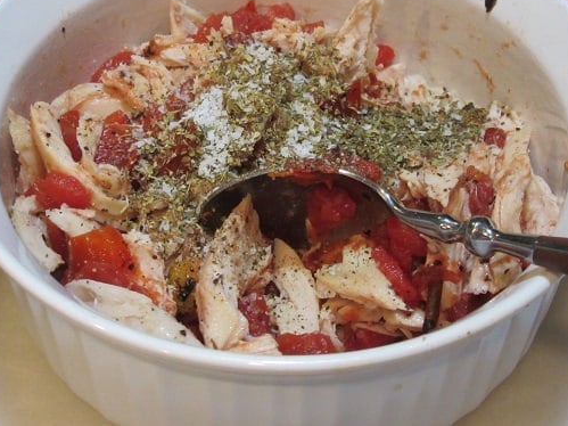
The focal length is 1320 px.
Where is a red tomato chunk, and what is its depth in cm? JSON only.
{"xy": [100, 257], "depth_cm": 38.9}
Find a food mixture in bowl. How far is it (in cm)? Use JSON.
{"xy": [273, 122], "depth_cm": 41.3}
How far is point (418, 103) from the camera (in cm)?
45.0
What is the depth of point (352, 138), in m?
0.415
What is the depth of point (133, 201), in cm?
40.7
